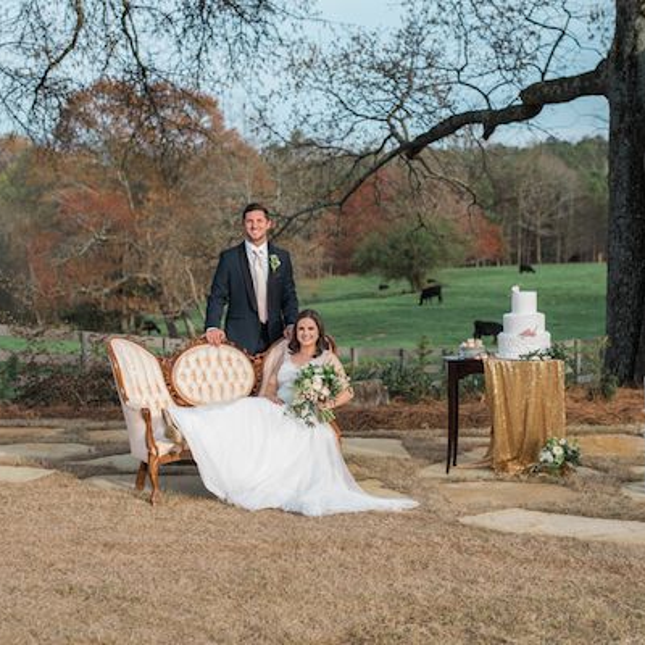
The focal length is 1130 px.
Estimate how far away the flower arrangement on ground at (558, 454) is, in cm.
842.2
